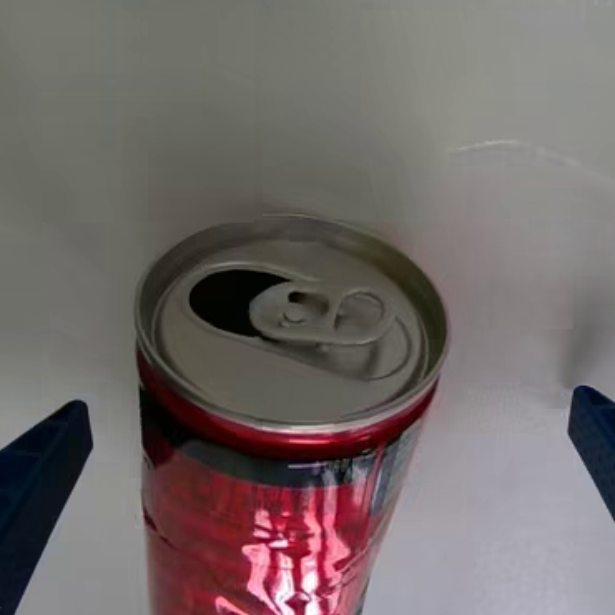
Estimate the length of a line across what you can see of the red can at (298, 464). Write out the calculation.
Physical span ~ 4.7 cm
Edge pixels: (142, 471), (409, 460)
Span in the image = sqrt((409 - 142)**2 + (471 - 460)**2) = 267 px
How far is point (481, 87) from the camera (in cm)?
11.3
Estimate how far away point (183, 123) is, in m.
0.127
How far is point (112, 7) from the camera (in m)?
0.117
